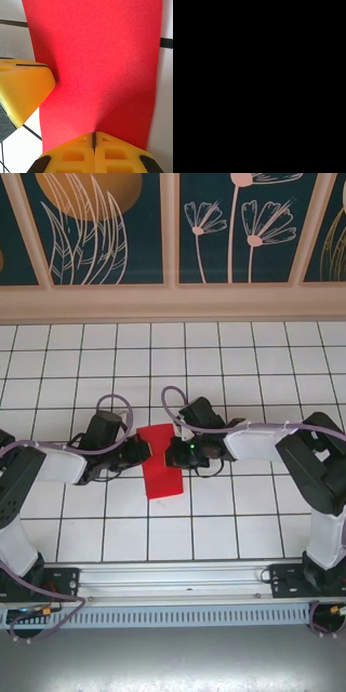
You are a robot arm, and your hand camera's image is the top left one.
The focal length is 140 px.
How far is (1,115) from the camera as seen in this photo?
0.080 meters

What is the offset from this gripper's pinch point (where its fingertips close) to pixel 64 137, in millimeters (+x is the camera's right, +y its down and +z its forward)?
(-23, 5, 21)

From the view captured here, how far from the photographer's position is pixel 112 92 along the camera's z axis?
3.14 inches

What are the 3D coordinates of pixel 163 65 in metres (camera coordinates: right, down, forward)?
(0.035, -0.010, 0.063)

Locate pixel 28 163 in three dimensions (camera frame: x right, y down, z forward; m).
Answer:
(-0.067, 0.089, 0.165)

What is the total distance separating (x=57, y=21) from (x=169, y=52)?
72mm

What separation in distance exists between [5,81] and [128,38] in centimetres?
6.7

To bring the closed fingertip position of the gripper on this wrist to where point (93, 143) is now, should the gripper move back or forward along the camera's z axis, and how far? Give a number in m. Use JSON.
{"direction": "back", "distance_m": 0.018}

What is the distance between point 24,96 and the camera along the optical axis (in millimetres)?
85

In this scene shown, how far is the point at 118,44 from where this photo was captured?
7.3cm

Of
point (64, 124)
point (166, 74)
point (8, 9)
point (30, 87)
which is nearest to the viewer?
point (166, 74)

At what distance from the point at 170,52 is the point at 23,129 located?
15.5 cm

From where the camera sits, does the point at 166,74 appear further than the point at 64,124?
No

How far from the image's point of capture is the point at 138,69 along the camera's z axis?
2.73 inches

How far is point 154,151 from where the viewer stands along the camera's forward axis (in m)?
0.073

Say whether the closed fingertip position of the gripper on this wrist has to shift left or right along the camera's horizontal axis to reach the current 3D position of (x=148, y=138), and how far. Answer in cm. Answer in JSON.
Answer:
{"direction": "right", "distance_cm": 2.7}

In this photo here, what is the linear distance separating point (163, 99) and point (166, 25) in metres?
0.033

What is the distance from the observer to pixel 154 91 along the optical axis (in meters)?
0.067

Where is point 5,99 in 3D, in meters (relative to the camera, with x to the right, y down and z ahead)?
(-0.043, 0.007, 0.077)

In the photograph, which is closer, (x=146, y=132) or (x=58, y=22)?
(x=146, y=132)

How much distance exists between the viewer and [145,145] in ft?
0.244

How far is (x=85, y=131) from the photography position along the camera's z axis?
3.84 inches

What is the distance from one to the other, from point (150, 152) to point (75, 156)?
0.131ft

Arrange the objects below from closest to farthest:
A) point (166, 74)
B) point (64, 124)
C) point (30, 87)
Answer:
point (166, 74) → point (30, 87) → point (64, 124)

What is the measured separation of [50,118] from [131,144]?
0.071 m

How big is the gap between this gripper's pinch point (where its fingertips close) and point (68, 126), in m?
0.025
